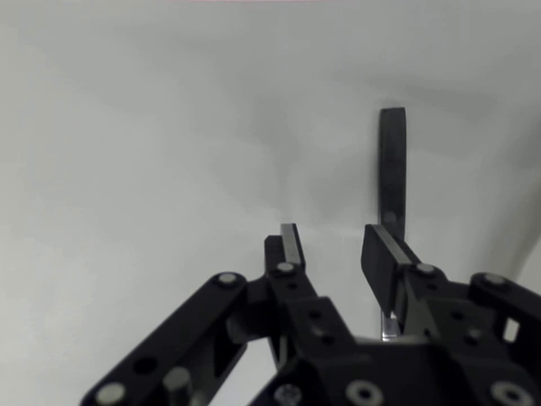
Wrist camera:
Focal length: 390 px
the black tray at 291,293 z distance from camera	Not in frame
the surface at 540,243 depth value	0.172 meters
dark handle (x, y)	393,163
